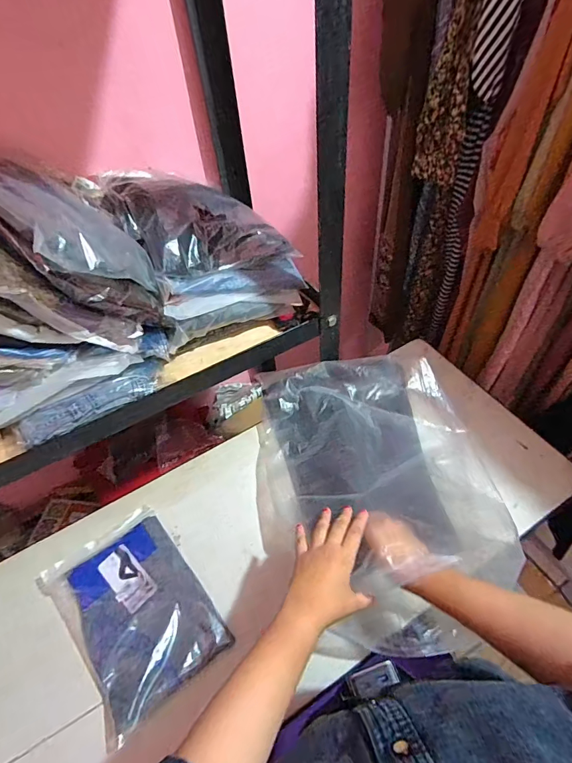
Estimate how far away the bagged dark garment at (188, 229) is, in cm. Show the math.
Edges: (75, 181), (302, 285)
Physical size ≈ 45.4 cm
Size in pixels = √((302 − 75)² + (285 − 181)²) = 250 px
Focal length ≈ 400 px
Distance = focal length × physical size ÷ size in pixels = 400 × 45.4 ÷ 250 = 72.6 cm
